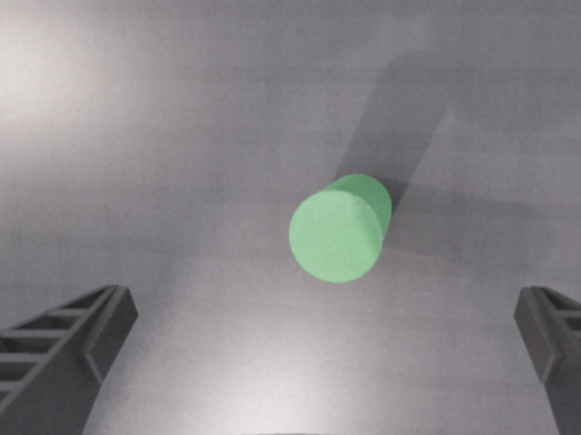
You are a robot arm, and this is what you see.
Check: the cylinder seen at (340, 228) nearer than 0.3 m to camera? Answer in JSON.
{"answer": true}
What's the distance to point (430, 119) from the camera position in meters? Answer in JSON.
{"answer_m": 0.152}
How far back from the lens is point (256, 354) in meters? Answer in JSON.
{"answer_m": 0.190}
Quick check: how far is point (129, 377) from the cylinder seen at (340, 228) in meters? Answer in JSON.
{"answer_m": 0.141}
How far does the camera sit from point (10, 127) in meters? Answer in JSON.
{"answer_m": 0.202}
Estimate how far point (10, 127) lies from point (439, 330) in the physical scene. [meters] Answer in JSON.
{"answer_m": 0.196}
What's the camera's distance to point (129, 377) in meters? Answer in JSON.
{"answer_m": 0.210}
